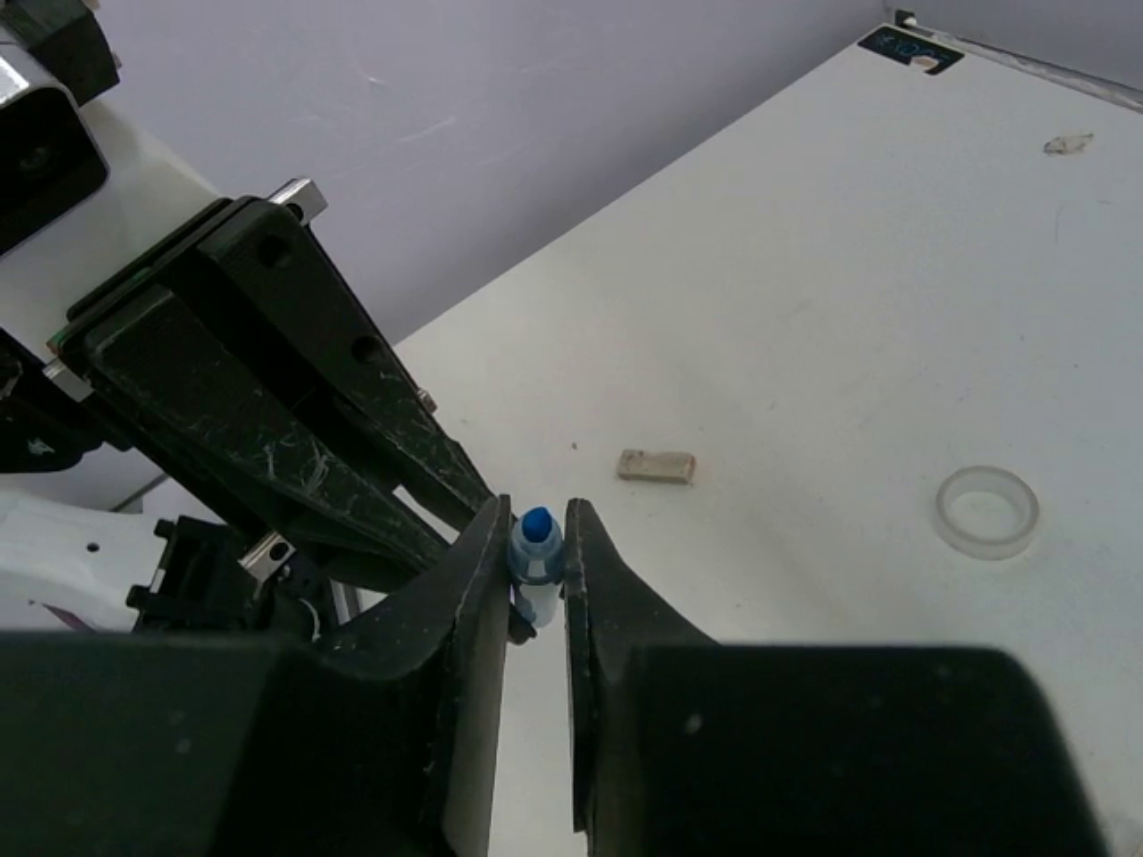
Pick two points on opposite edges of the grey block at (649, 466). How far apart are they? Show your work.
Real size ≈ 5.8 cm
Edges: (617, 465), (695, 469)
Size in pixels = √((695 − 617)² + (469 − 465)²) = 78 px
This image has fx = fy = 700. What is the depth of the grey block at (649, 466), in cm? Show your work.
Depth = focal length × real size ÷ size in pixels = 700 × 5.8 ÷ 78 = 52.1 cm
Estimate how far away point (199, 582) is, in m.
0.433
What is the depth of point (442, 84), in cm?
62.4
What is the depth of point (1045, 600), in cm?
36.6
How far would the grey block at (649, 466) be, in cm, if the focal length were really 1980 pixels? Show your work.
Depth = focal length × real size ÷ size in pixels = 1980 × 5.8 ÷ 78 = 147.2 cm
